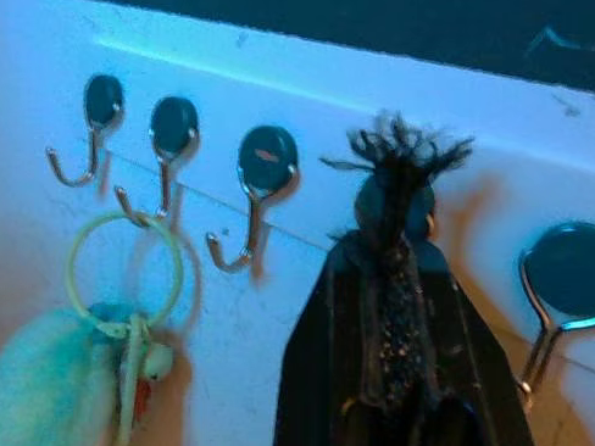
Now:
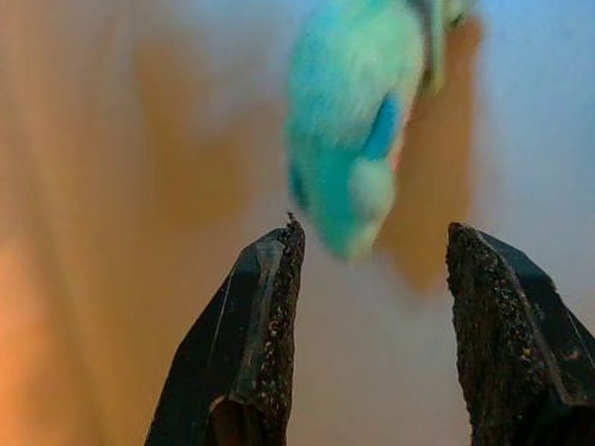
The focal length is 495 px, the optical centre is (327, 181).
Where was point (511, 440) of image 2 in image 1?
on the gripper
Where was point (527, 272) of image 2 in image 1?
on the gripper
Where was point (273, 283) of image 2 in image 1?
on the gripper
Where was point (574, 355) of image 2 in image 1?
on the gripper
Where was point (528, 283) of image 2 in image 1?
on the gripper
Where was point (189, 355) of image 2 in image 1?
on the gripper
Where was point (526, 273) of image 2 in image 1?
on the gripper
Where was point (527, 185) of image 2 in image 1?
out of view
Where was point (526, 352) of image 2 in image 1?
on the gripper
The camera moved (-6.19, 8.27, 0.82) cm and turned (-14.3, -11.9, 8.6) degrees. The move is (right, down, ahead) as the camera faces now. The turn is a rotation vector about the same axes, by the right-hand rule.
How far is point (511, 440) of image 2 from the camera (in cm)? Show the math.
Same point in image 1: it moves with the camera, so can't triangulate
Depth by eye ≈ 7.2 cm
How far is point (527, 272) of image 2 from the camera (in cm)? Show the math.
Same point in image 1: it moves with the camera, so can't triangulate
Depth by eye ≈ 8.8 cm
